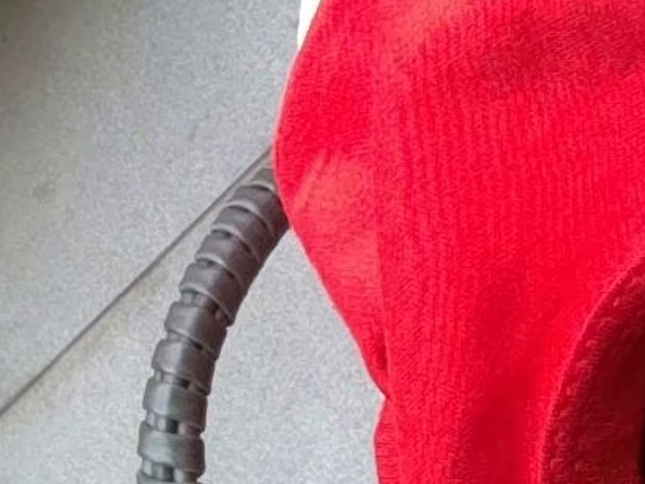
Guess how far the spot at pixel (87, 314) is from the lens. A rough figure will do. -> 66 centimetres
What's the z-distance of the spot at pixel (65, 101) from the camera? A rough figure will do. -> 62 centimetres
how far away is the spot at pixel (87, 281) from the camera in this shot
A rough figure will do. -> 65 centimetres
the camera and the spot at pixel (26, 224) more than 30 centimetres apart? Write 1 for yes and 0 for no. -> 1
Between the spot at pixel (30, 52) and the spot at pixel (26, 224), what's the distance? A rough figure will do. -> 11 centimetres
